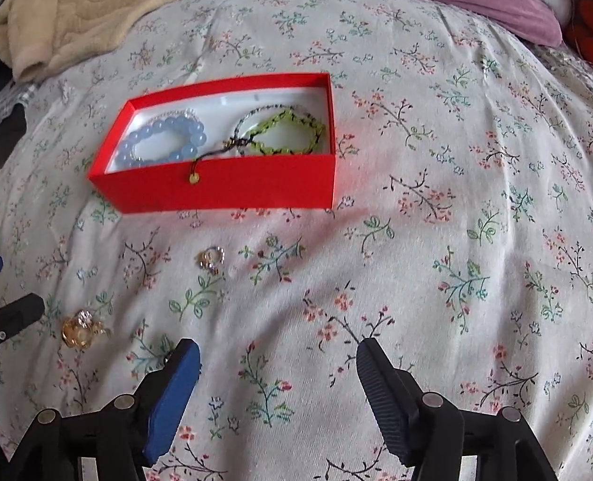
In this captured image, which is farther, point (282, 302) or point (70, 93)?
point (70, 93)

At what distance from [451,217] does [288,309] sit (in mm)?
135

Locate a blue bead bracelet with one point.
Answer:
(166, 141)

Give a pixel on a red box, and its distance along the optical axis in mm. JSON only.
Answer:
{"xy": [218, 186], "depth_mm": 188}

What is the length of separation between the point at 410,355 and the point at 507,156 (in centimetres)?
20.4

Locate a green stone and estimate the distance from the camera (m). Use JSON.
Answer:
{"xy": [82, 328], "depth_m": 0.175}

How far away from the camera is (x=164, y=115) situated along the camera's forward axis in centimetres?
21.9

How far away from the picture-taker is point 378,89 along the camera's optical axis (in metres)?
0.253

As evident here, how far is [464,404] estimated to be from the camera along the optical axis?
136 millimetres

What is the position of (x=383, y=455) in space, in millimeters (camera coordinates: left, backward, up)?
(-53, -127, -121)

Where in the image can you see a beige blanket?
(86, 3)

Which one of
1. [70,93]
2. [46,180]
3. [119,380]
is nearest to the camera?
[119,380]

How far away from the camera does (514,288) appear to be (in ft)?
0.541

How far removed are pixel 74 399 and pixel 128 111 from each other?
0.823 feet

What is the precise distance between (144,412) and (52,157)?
39.0 centimetres

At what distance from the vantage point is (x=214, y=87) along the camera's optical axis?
0.691ft

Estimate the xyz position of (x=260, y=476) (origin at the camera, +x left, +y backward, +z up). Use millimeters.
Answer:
(19, -125, -135)

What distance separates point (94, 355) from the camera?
16.8 cm

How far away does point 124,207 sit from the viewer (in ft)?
0.697

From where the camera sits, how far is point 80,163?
0.824ft

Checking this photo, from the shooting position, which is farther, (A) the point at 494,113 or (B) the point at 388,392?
(A) the point at 494,113
